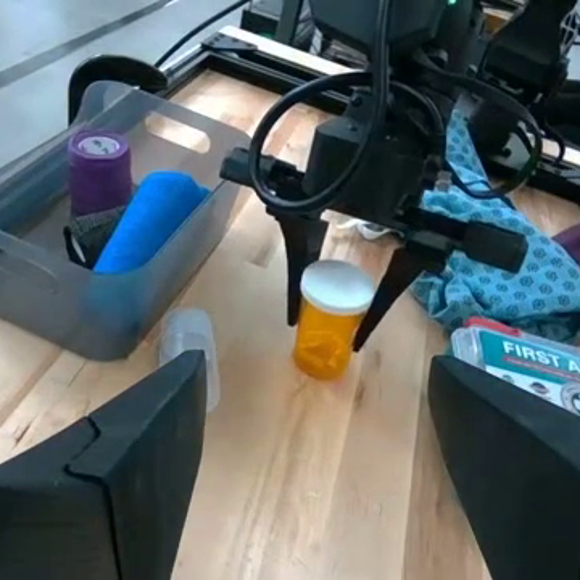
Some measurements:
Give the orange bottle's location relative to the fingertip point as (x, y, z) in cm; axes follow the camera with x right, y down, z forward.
(2.3, -0.2, 20.6)
